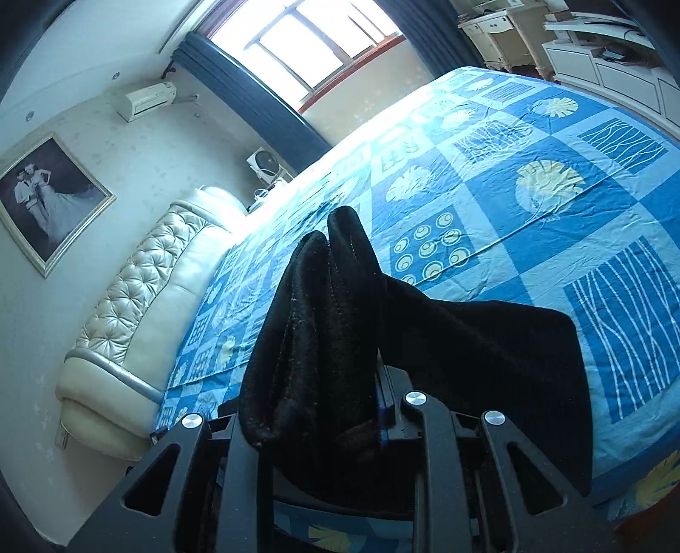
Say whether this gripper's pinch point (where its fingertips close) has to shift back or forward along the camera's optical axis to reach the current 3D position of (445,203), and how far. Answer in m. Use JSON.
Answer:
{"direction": "forward", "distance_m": 0.308}

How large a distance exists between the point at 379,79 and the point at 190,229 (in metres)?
2.53

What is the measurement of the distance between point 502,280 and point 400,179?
0.43 m

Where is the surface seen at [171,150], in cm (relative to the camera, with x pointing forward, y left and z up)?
(191.6, 170.0, 133.4)

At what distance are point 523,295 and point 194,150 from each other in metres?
2.99

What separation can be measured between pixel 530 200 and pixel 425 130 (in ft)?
1.84

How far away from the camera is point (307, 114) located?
103.09 inches

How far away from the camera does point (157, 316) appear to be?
3.715 ft

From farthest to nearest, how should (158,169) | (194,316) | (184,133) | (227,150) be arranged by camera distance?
(227,150), (184,133), (158,169), (194,316)

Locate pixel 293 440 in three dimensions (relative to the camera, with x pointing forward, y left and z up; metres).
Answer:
(0.064, 0.014, -0.044)

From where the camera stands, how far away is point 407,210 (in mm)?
511

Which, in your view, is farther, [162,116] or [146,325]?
[162,116]

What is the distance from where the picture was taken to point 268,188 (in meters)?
2.27

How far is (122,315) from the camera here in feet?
3.27

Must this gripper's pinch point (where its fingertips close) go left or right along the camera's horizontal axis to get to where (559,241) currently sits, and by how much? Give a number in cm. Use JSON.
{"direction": "right", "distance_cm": 26.6}

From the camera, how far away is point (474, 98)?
0.64 metres

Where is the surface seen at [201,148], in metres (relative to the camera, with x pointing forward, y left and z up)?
(2.256, 1.548, 1.493)

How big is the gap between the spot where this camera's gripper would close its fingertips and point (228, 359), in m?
0.68

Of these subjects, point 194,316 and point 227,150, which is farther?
point 227,150

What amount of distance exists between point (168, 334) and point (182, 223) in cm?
83.8

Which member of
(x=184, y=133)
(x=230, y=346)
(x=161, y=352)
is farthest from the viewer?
(x=184, y=133)

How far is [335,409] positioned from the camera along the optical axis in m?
0.08

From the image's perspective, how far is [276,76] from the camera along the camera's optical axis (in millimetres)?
2315

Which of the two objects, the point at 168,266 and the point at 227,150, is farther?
the point at 227,150

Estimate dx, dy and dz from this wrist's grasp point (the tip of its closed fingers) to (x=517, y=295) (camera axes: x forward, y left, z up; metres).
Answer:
(0.122, -0.199, 0.025)

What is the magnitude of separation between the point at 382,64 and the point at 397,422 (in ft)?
10.71

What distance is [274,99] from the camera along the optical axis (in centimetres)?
234.2
